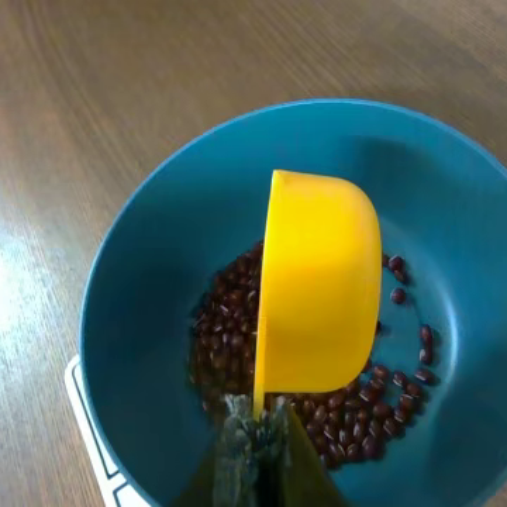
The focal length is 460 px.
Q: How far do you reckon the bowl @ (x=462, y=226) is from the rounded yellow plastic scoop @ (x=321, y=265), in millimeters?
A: 107 millimeters
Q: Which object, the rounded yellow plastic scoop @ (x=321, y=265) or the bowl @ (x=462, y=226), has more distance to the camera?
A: the bowl
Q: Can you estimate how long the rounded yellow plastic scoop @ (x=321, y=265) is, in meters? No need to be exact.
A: 0.05 meters
